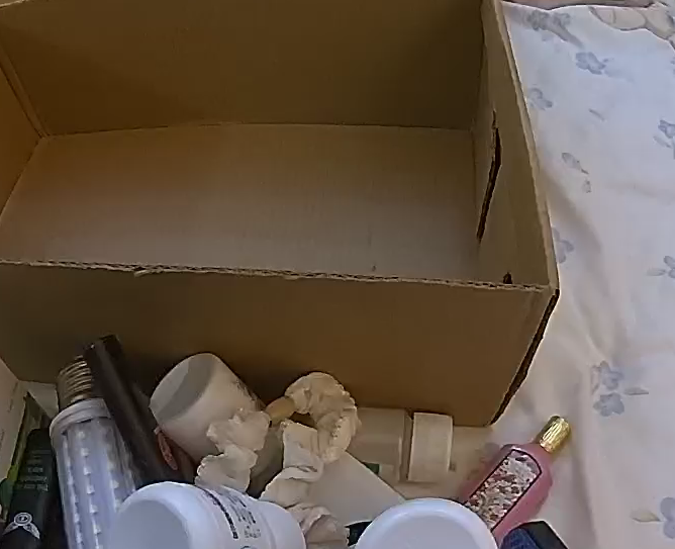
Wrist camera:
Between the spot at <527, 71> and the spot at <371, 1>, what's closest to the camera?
spot at <371, 1>
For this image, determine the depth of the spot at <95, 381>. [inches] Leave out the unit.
7.7
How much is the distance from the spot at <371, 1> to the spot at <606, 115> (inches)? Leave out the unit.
6.5
